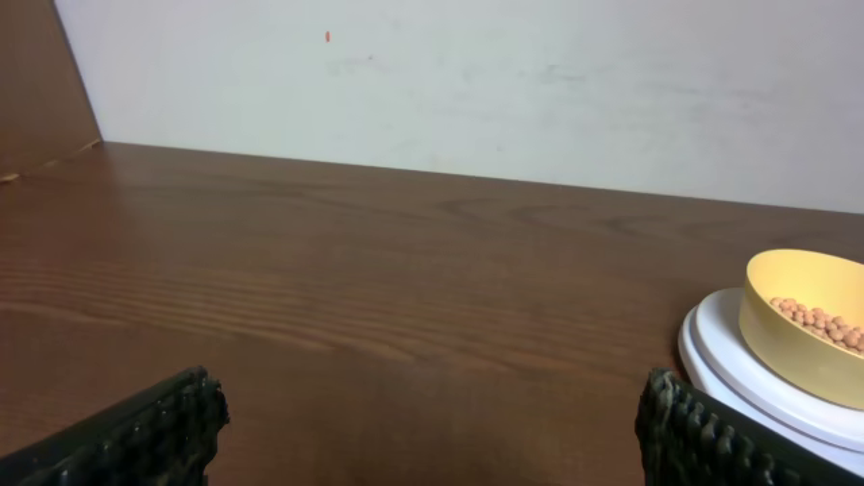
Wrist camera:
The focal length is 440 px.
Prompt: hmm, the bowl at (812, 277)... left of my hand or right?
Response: Pretty sure it's right.

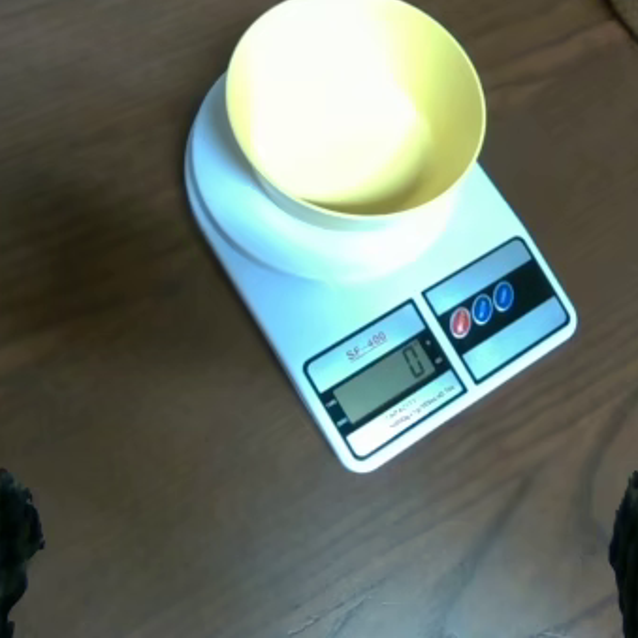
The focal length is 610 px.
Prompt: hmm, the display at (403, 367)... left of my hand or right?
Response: Pretty sure it's right.

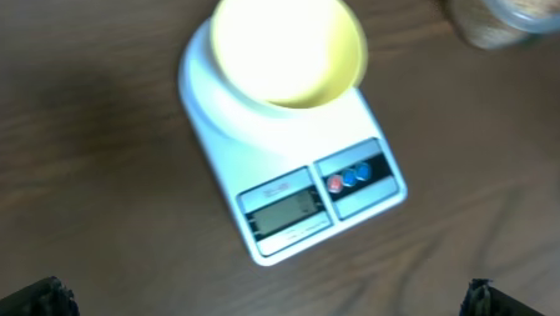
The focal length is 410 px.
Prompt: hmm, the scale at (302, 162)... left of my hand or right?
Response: Pretty sure it's right.

